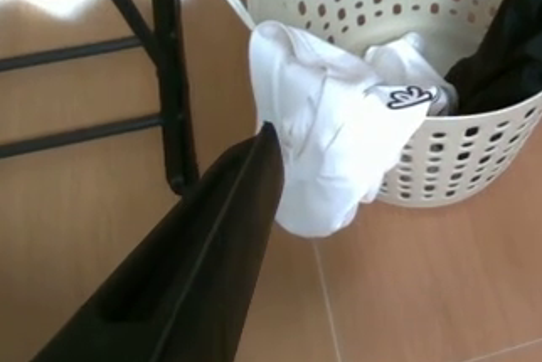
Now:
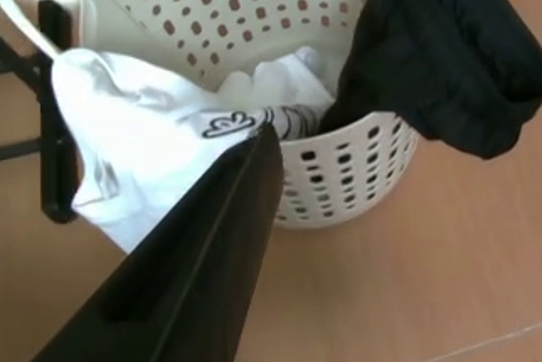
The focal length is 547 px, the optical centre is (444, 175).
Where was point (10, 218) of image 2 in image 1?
[135, 187]
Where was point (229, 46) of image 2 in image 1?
[344, 29]
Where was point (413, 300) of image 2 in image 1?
[522, 280]
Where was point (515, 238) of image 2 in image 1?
out of view
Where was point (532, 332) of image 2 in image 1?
out of view
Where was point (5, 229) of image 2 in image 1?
[130, 198]
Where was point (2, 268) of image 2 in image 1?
[129, 235]
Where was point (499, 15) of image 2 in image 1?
out of view
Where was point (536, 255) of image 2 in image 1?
out of view
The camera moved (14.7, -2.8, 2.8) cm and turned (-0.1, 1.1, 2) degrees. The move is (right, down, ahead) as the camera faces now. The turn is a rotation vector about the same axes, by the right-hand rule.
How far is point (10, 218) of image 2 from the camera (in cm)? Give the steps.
In image 1: (135, 187)
Lens distortion: too large to triangulate
Estimated depth ≈ 76.7 cm
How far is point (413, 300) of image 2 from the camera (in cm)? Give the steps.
In image 1: (522, 280)
Lens distortion: small
With the camera's turn undone = (522, 280) rotated by (0.1, -1.1, -2) degrees = (515, 276)
Shift in x = 515 − 413 = 102 px
Pixels from centre = 515 − 444 = 71 px
Depth = (focal length × move right − pixels from centre × move ahead) / shift = (547 × 14.7 − 71 × 2.8) / 102 = (8040.9 − 198.8) / 102 = 7842.1 / 102 = 76.9 cm
